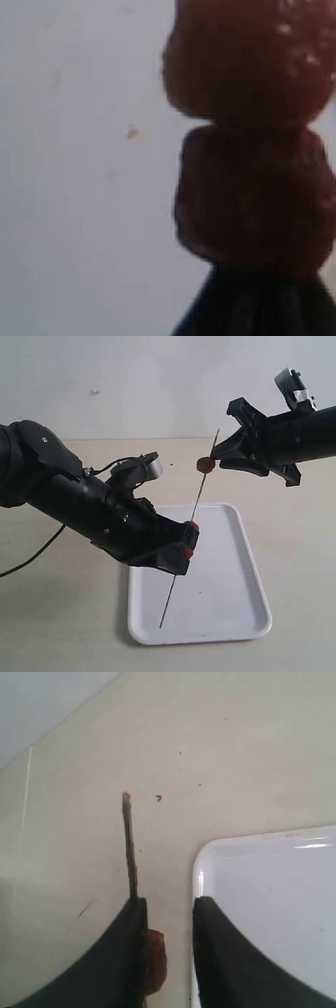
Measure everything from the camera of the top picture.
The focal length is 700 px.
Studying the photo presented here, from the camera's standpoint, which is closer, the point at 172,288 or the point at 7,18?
the point at 7,18

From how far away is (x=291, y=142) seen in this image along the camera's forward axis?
0.099m

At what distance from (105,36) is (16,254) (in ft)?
0.211

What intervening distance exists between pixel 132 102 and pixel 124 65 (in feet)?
0.036

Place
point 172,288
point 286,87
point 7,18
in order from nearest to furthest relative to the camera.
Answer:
point 286,87 < point 7,18 < point 172,288

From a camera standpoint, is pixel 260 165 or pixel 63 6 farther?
pixel 63 6

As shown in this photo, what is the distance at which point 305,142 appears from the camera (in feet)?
0.328

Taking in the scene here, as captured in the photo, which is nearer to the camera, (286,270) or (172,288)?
(286,270)

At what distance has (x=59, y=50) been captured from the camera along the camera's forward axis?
0.196 m

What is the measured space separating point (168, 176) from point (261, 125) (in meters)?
0.115

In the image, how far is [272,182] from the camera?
97mm

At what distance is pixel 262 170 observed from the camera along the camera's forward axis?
9.8 cm

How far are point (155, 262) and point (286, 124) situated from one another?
12.0 cm

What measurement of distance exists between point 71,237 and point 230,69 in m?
0.115

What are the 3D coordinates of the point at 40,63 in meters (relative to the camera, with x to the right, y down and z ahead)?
(-0.034, -0.029, 0.194)

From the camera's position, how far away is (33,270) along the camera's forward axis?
0.639ft

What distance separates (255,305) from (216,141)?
0.024 m

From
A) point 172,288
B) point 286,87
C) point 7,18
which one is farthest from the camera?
point 172,288

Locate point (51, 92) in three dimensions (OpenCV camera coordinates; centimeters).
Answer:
(-3.1, -2.1, 19.6)

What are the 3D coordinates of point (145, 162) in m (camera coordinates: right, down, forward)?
(-0.007, -0.002, 0.208)

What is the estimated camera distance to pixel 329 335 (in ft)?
0.288

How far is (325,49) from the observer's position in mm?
95

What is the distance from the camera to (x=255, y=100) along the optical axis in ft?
0.309
